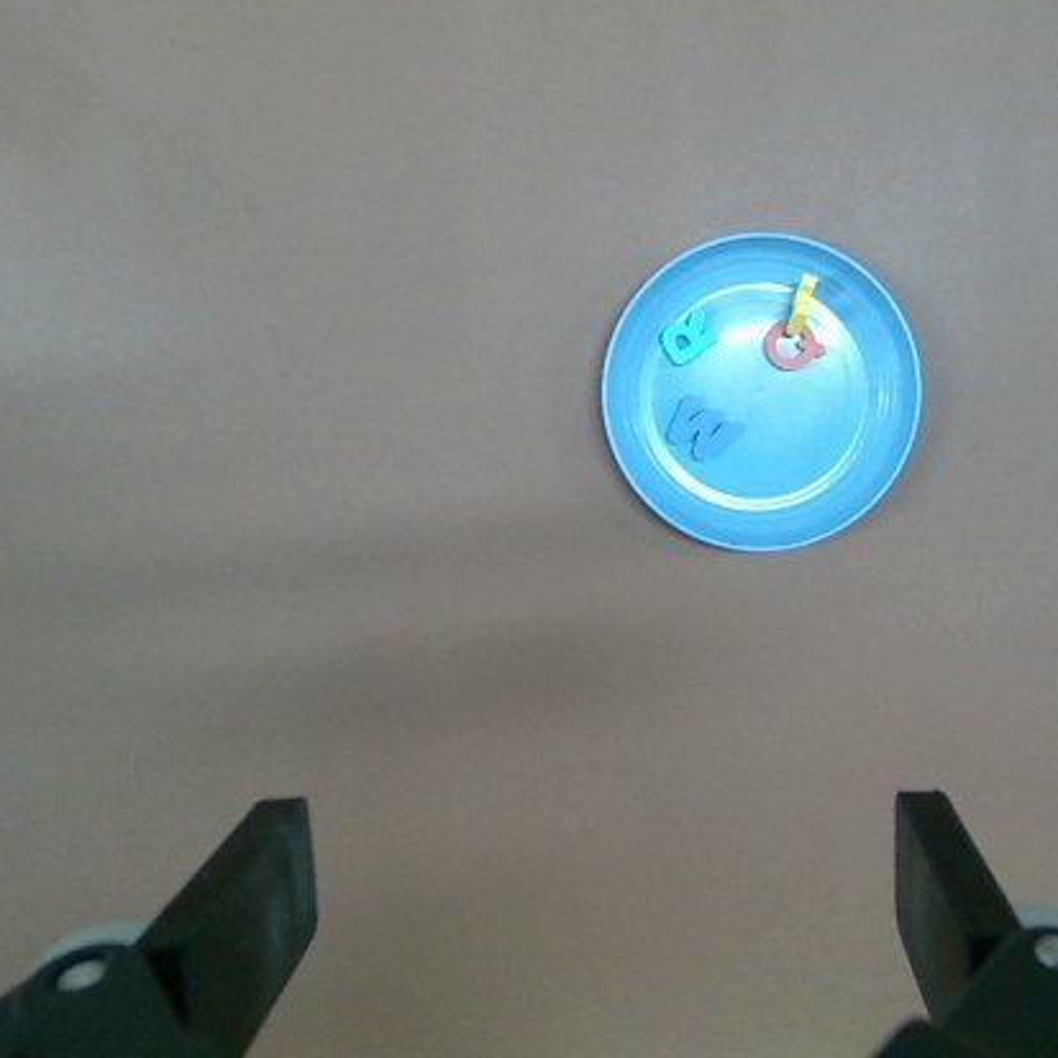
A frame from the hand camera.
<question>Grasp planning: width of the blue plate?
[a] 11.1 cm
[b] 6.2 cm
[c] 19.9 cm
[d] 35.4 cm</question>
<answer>[c]</answer>
